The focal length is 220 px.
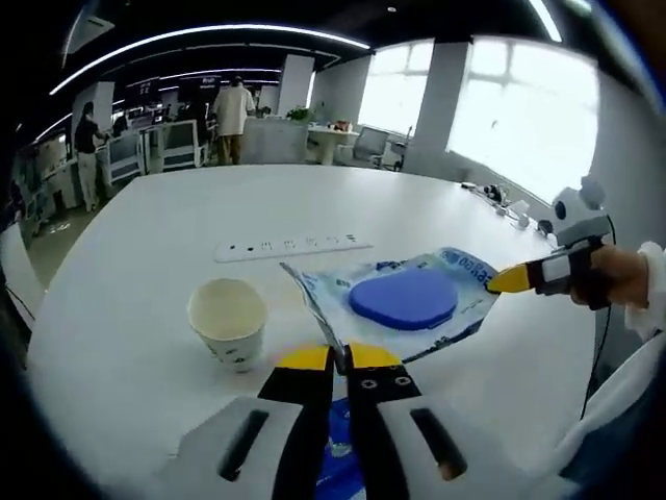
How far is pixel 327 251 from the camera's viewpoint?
389mm

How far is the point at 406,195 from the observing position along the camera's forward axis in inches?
30.18

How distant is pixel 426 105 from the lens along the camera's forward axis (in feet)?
7.741

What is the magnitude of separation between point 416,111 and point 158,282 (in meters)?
3.411

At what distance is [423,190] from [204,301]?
0.917 m

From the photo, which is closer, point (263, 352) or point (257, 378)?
point (257, 378)

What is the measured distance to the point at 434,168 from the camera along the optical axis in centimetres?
248.7

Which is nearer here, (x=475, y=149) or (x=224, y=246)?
(x=224, y=246)

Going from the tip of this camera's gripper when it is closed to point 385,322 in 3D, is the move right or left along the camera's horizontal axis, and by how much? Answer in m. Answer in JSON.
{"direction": "right", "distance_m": 0.036}

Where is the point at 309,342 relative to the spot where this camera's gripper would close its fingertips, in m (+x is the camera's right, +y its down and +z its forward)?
(-0.033, 0.057, 0.110)

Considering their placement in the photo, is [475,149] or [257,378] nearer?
[257,378]

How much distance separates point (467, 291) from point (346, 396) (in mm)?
159

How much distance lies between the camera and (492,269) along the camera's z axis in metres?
0.192

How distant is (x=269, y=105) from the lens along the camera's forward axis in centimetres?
468.1

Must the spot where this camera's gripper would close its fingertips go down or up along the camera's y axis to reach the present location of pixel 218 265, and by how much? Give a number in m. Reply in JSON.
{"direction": "up", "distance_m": 0.024}

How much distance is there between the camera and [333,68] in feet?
14.179

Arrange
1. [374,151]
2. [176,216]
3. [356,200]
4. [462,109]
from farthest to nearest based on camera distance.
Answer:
1. [374,151]
2. [462,109]
3. [356,200]
4. [176,216]

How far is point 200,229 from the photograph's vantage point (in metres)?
0.372

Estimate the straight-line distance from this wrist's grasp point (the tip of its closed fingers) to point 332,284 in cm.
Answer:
6.1

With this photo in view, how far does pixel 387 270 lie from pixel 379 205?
0.444m

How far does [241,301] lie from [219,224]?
289 mm

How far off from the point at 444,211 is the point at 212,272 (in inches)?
28.25

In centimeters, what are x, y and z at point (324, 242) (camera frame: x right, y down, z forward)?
(-3.1, -1.1, 41.2)

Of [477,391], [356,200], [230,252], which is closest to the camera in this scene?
[477,391]

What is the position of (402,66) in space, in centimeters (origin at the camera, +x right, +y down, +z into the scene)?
(100.6, -295.7, 256.3)

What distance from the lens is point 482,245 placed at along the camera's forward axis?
1.784ft

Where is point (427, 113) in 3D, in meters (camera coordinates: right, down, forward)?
(1.164, -1.810, 2.385)
